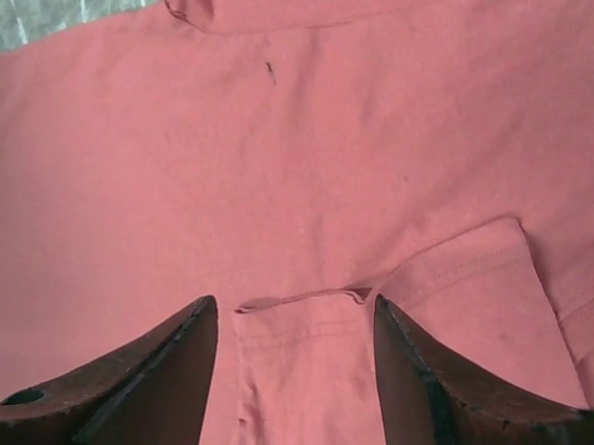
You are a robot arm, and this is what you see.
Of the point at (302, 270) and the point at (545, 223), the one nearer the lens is the point at (545, 223).
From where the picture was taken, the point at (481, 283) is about 22.7 cm away.
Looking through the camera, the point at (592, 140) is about 20.6 cm away.
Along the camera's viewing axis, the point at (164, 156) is 31.0 cm out.
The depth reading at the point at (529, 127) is 21.7 cm.
